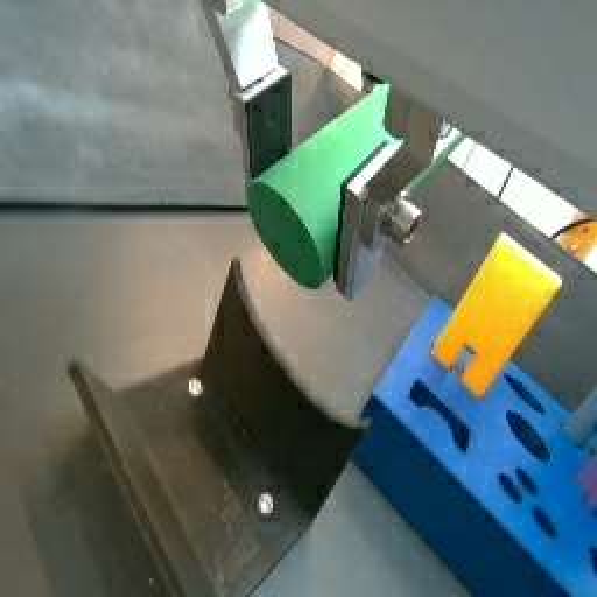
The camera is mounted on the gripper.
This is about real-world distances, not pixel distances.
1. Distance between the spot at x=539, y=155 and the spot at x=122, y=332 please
26.9 cm.
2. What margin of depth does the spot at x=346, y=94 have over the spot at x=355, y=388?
32.0 cm.
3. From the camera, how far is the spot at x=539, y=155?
6.1 cm.
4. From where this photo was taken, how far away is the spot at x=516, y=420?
34.8 cm.
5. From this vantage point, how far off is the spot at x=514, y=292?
30.3 cm.
